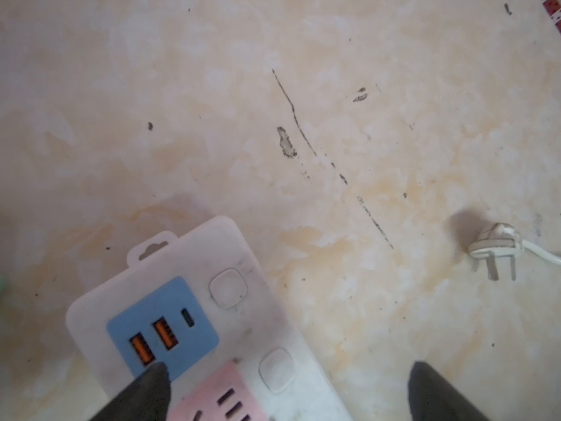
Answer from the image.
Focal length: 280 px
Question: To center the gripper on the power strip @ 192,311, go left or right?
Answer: Looks like left.

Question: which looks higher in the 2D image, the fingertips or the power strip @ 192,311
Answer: The power strip @ 192,311 is higher in the 2D image.

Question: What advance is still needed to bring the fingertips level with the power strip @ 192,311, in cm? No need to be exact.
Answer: 3 cm along the approach axis.

